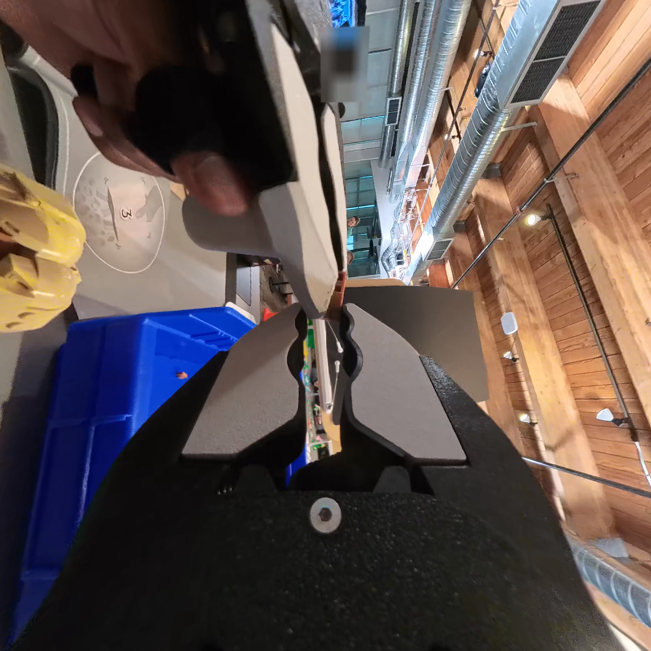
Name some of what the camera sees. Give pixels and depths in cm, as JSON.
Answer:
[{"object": "printed circle", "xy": [120, 211], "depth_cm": 25.2}]

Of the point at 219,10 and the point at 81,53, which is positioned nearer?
the point at 219,10

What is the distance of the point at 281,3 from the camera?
8.3 cm

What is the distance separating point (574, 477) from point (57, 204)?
4.108m

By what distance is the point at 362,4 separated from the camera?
4.306 m

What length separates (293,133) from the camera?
0.084 metres

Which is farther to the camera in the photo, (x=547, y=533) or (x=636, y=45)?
(x=636, y=45)

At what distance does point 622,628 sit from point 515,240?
12.157 ft

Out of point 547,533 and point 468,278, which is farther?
point 468,278

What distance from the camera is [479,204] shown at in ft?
12.464

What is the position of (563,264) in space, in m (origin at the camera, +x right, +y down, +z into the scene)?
(2.584, -0.657, 2.967)

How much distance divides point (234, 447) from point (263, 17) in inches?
4.37

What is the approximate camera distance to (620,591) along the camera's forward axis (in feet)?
5.862

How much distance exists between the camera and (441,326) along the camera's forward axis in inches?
25.90

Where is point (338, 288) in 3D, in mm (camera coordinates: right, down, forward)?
(6, -18, 134)

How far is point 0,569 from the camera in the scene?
15.4cm

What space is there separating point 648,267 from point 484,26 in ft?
12.483

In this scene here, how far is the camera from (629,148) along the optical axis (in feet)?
7.168
